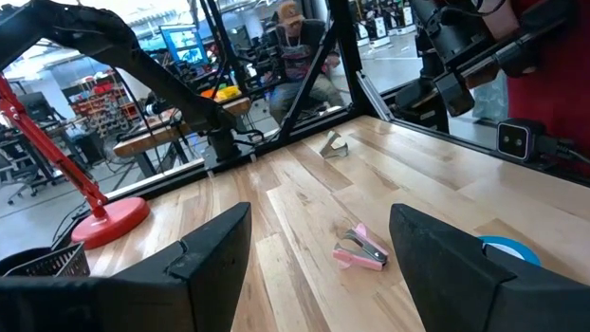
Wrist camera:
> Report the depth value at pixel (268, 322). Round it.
30 cm or so.
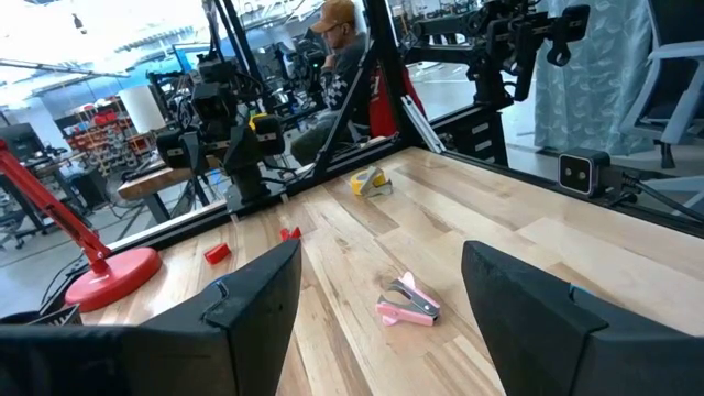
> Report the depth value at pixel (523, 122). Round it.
253 cm or so.
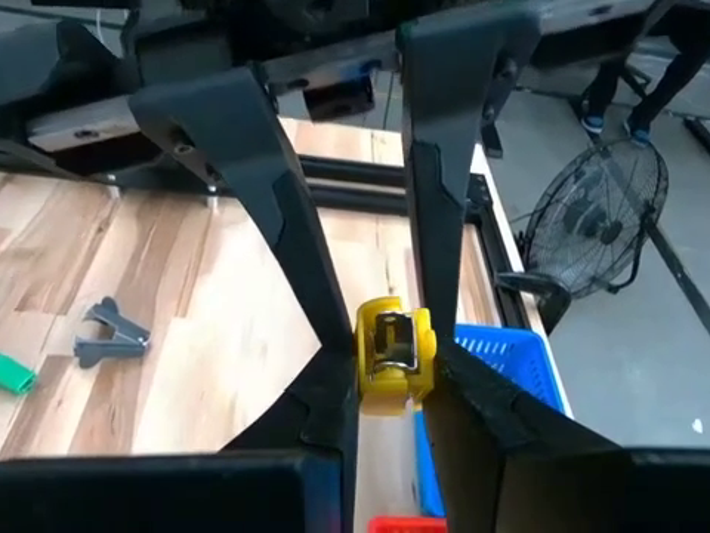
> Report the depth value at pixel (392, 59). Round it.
13 cm or so.
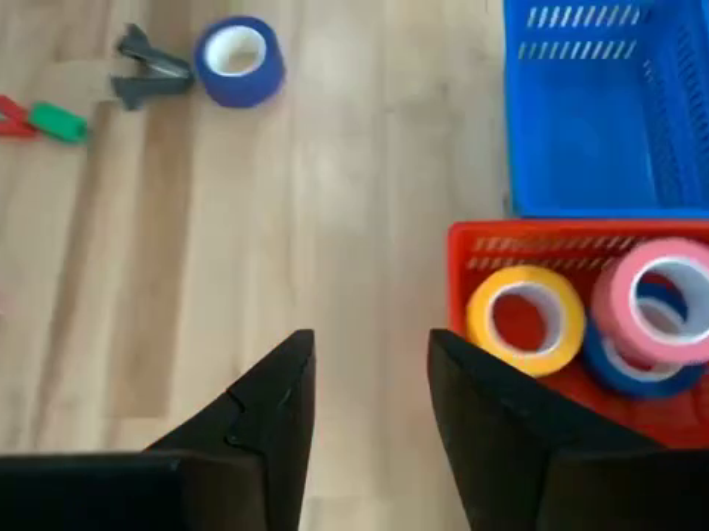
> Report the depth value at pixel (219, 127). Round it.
34 cm or so.
